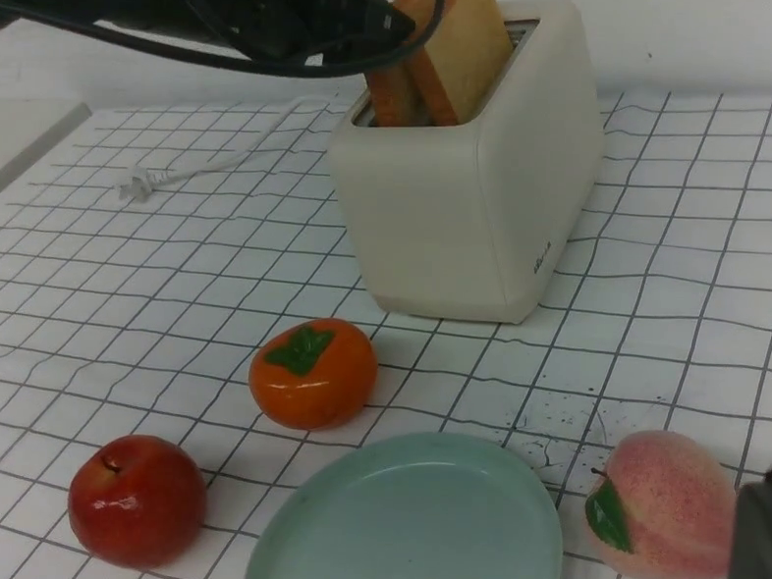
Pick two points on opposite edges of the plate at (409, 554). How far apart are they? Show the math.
Physical size ~ 18.4 cm
Edge pixels: (253, 551), (562, 551)
Size in the image = 562 - 253 = 309 px
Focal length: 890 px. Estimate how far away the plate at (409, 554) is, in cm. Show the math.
Depth = focal length * physical size / size in the image = 890 * 18.4 / 309 = 53.0 cm
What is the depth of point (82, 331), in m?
0.80
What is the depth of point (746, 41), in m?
0.80
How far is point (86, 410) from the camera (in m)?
0.71
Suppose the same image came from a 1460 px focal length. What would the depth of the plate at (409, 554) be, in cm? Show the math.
Depth = focal length * physical size / size in the image = 1460 * 18.4 / 309 = 86.9 cm
